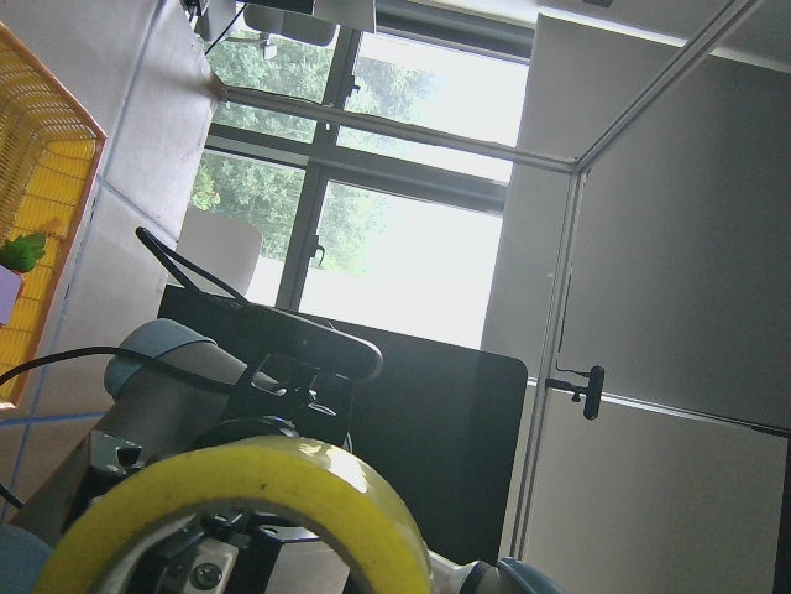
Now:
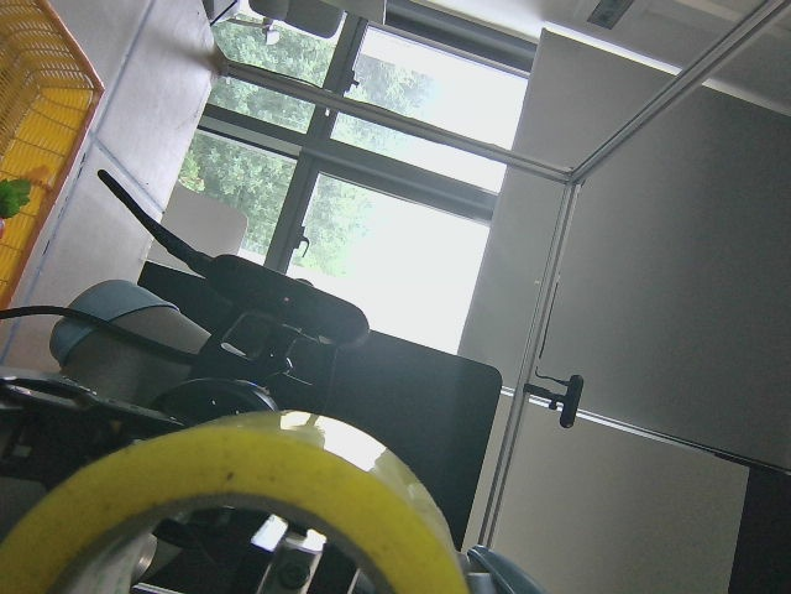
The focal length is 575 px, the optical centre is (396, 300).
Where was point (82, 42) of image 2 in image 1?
[81, 93]
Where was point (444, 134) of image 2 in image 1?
[445, 137]
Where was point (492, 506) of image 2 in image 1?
[523, 503]
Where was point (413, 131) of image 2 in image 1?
[415, 138]
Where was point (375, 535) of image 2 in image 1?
moved
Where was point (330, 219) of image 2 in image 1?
[346, 220]
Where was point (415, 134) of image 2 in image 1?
[417, 140]
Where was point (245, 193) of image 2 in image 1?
[260, 202]
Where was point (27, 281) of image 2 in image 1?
[52, 327]
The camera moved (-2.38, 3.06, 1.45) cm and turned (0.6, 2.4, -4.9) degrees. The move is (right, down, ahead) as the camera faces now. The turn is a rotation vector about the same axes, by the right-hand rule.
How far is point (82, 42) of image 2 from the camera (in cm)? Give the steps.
Match in image 1: (81, 93)
Lens distortion: small
Without the rotation = (81, 93) rotated by (-0.6, -2.4, 4.9) degrees = (69, 67)
Disparity in y = 67 - 42 = 25 px
Pixels from centre = 67 - 300 = -233 px
Depth = (focal length · move down - pixels from centre · move ahead) / disparity = (575 · 3.06 - (-233) · 1.45) / 25 = (1759.5 - (-337.85)) / 25 = 2097.35 / 25 = 83.9 cm
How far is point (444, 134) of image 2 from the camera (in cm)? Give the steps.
Match in image 1: (445, 137)
Lens distortion: small
Without the rotation = (445, 137) rotated by (-0.6, -2.4, 4.9) degrees = (434, 148)
Disparity in y = 148 - 134 = 14 px
Pixels from centre = 148 - 300 = -152 px
Depth = (focal length · move down - pixels from centre · move ahead) / disparity = (575 · 3.06 - (-152) · 1.45) / 14 = (1759.5 - (-220.4)) / 14 = 1979.9 / 14 = 141.4 cm
